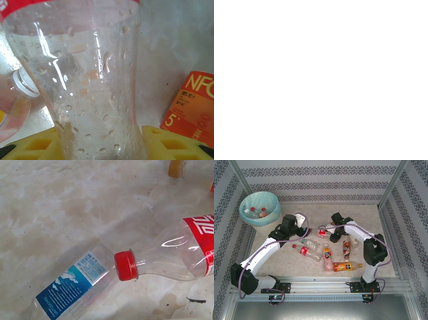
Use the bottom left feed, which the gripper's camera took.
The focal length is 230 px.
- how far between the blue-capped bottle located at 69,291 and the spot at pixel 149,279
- 0.120 m
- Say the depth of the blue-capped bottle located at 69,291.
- 0.284 m
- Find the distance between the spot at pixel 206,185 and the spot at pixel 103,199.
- 0.181 m
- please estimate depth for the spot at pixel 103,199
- 0.401 m
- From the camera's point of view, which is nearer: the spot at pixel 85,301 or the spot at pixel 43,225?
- the spot at pixel 85,301
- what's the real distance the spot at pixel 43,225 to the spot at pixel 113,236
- 0.126 m
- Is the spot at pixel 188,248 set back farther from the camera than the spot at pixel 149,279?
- no
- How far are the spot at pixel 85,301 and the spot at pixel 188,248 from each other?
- 0.148 m
